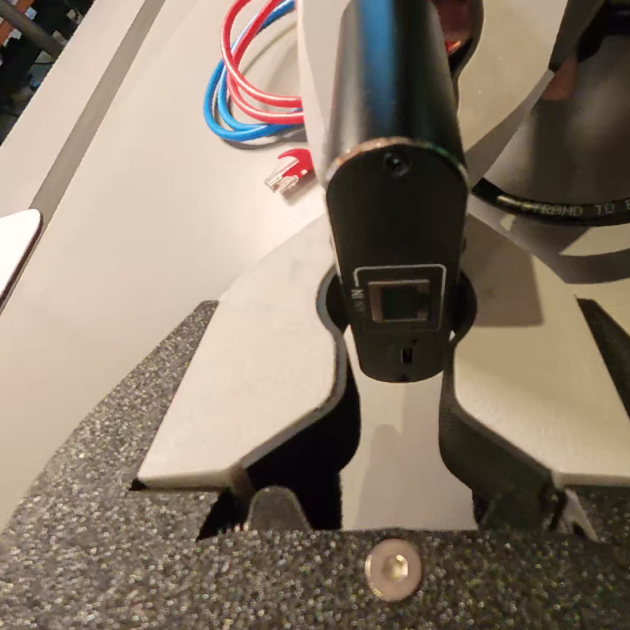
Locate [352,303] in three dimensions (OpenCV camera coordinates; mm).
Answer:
(9, -3, 89)

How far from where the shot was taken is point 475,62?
115mm

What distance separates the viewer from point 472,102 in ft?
0.39

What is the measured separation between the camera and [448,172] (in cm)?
6.0

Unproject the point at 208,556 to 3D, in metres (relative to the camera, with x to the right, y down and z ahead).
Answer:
(-0.010, 0.025, 0.058)

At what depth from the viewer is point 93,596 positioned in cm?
6.1

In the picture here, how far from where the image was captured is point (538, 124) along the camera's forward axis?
0.18 metres

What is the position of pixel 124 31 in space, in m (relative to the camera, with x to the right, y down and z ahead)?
(-0.202, -0.318, 0.521)

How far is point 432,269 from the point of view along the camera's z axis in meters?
0.08

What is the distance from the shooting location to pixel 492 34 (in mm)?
111

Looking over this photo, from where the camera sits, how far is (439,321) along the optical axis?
0.301 feet

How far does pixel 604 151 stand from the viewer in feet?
0.51
